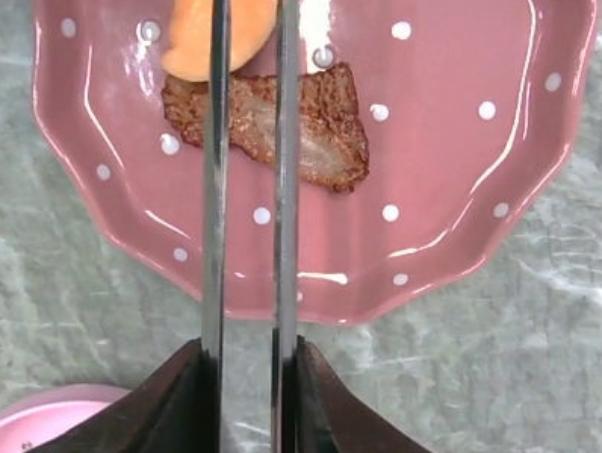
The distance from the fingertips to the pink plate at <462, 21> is 150 millimeters.
